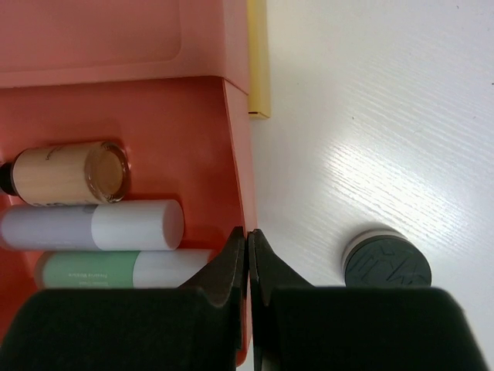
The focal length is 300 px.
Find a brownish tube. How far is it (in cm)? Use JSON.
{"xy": [65, 174], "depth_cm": 16.7}
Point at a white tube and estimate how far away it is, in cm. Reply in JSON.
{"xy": [93, 226], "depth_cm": 18.1}
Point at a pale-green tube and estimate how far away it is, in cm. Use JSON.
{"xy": [116, 267], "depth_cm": 18.8}
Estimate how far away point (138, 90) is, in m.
0.183
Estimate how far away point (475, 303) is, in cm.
24.2
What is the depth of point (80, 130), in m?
0.195
